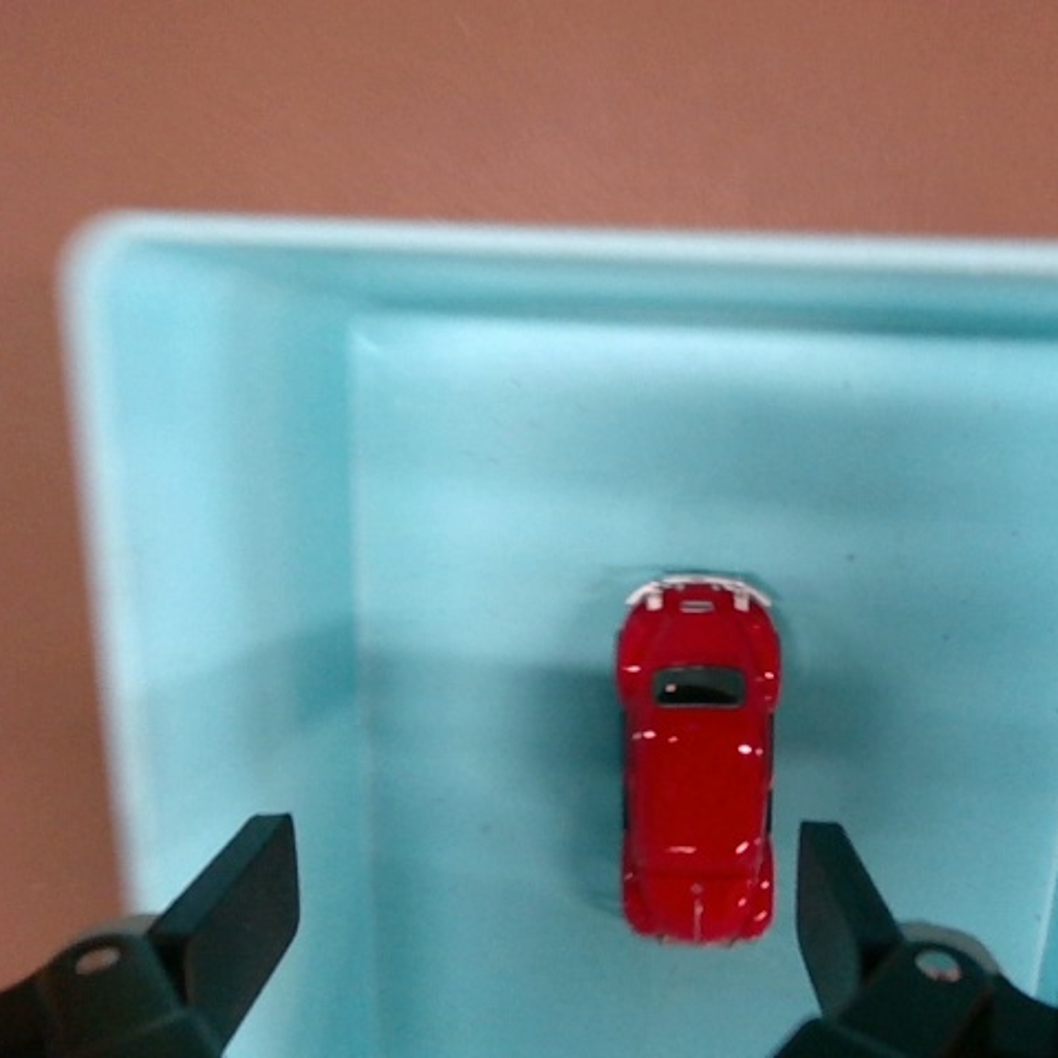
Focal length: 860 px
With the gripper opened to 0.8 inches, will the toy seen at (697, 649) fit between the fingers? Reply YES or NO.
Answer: NO
